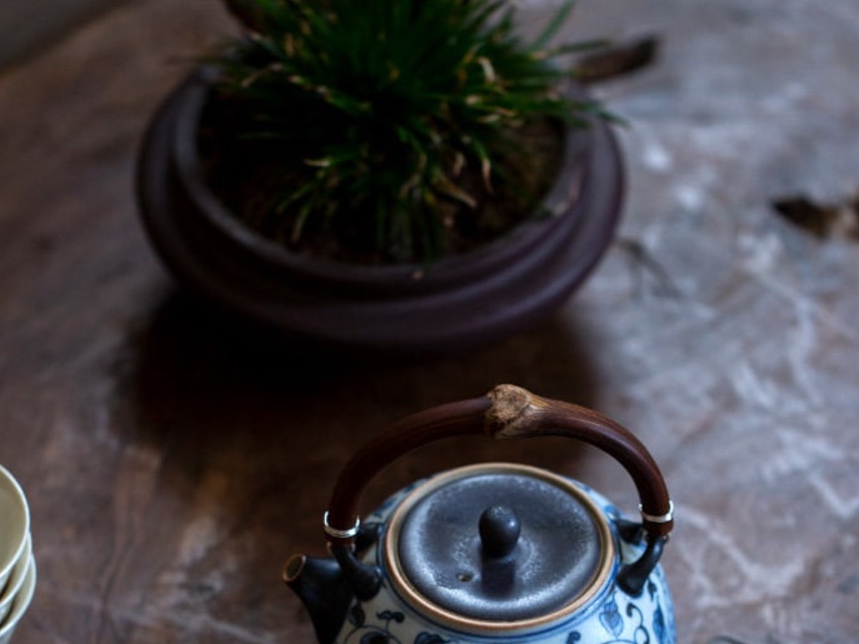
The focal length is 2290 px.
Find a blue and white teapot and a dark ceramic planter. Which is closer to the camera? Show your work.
Blue and white teapot: pixel (495, 603), depth: about 82.4 cm
Dark ceramic planter: pixel (360, 289), depth: about 95.6 cm
Compare the depths: 82.4 < 95.6
Answer: blue and white teapot
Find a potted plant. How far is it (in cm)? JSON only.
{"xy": [378, 153], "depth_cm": 96.3}
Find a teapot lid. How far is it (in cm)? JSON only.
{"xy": [497, 548], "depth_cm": 82.0}
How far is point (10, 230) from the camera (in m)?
1.070
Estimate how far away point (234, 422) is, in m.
1.005
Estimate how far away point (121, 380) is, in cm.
102.1
